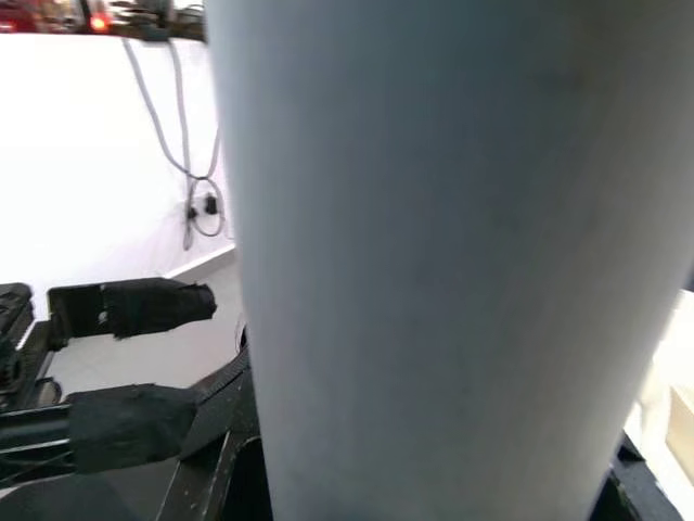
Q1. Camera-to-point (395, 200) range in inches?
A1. 1.8 in

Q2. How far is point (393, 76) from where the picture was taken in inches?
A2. 1.7 in

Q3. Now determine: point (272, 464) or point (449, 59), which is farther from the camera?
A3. point (272, 464)

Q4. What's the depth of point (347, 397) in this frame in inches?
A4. 2.1 in

